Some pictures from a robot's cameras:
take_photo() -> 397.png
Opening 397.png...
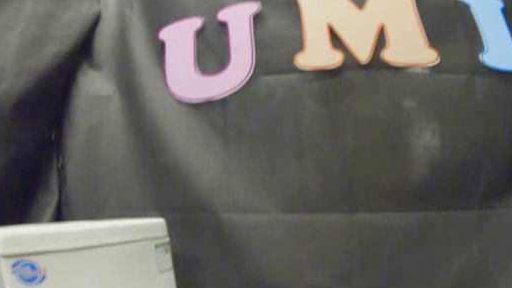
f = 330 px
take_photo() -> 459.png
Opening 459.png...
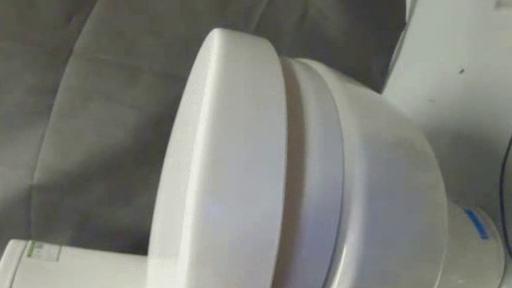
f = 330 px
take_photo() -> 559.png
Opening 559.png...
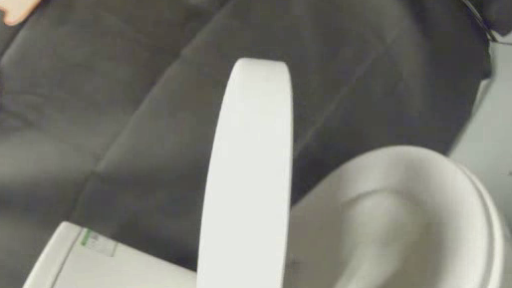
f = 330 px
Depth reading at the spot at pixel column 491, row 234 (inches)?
7.6 in
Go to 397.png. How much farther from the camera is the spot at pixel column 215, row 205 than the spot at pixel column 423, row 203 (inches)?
4.3 in
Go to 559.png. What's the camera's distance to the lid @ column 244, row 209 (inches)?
5.1 in
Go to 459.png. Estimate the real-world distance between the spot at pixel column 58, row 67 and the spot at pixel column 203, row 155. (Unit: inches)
25.4 in
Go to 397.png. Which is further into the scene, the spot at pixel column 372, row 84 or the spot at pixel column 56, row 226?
the spot at pixel column 372, row 84
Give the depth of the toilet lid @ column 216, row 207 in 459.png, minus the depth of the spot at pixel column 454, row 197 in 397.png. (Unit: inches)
-20.7 in
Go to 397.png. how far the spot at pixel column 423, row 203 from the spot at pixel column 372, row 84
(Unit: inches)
13.3 in
